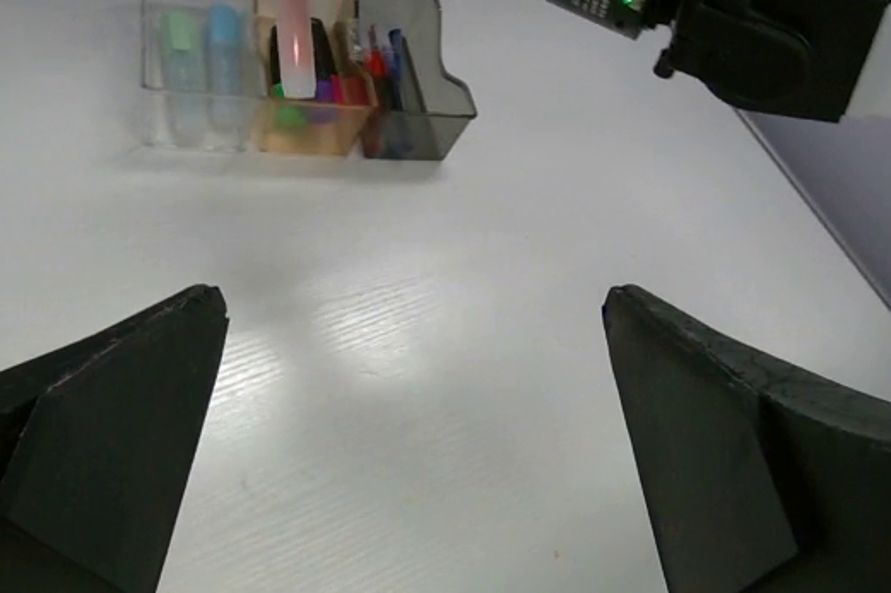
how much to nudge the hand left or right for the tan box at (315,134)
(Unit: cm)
8.5 to the left
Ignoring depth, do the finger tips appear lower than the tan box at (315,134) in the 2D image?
yep
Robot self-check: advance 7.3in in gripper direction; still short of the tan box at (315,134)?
yep
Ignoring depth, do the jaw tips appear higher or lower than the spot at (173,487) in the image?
higher
